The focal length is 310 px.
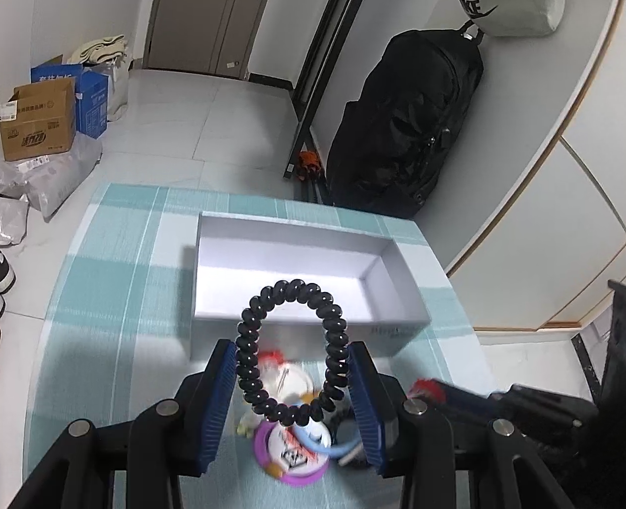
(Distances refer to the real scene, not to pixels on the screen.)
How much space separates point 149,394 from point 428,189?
567mm

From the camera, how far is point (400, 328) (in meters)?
0.22

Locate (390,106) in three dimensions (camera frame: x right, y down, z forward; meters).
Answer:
(0.144, -0.269, 0.496)

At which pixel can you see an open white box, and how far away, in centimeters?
[383, 327], 21.7 centimeters

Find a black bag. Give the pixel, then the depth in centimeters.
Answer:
[409, 115], 46.9 centimeters

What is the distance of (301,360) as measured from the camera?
0.761 ft

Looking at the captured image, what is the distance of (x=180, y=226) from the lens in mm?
287

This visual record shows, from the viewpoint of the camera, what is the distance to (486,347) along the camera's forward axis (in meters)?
0.97

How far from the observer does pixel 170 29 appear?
5.399ft

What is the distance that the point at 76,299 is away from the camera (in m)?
0.19

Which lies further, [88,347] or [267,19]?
[267,19]

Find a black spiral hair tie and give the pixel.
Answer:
(334, 327)

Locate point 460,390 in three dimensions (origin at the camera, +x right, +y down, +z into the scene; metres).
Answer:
(0.085, 0.074, 0.146)

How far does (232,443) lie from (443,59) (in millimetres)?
583

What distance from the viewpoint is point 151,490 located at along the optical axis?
4.1cm

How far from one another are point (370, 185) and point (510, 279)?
1.342 feet

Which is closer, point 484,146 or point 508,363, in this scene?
point 484,146

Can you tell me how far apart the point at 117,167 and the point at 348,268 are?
1.04m

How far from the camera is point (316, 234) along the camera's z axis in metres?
0.27

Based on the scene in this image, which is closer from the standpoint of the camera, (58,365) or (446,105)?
(58,365)
